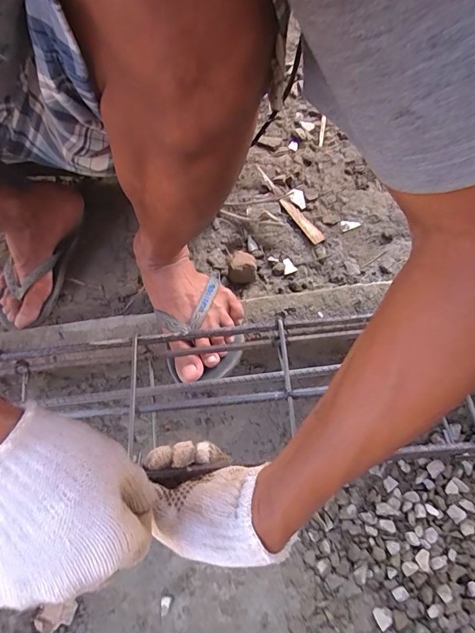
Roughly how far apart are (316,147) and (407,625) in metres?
0.831

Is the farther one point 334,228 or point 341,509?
point 334,228

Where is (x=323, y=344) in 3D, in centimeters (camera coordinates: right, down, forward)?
(13.8, 4.5, 61.2)

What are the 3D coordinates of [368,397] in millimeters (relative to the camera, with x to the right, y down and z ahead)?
(77, 48, 228)

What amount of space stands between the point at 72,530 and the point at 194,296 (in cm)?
33.5

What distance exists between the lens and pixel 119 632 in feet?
1.946

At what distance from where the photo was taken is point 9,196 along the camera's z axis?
1.856ft

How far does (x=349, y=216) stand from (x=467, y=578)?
2.040 ft

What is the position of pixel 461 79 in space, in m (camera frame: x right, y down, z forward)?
(0.089, -0.094, 0.153)

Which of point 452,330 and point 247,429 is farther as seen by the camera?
point 247,429

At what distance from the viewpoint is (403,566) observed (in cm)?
60.6

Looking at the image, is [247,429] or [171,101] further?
[247,429]

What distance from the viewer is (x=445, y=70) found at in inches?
5.97

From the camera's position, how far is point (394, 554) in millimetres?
612

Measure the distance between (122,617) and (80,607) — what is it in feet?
0.222

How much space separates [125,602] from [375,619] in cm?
38.9

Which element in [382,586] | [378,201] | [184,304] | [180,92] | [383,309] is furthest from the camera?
[378,201]

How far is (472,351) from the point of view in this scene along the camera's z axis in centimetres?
20.4

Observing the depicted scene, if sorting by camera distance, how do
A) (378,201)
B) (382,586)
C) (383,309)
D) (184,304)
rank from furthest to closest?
(378,201), (382,586), (184,304), (383,309)

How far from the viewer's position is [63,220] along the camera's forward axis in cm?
62.0

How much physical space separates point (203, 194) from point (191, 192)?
1.2 centimetres

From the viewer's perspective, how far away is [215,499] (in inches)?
11.46

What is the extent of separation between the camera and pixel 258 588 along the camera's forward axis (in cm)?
61.1
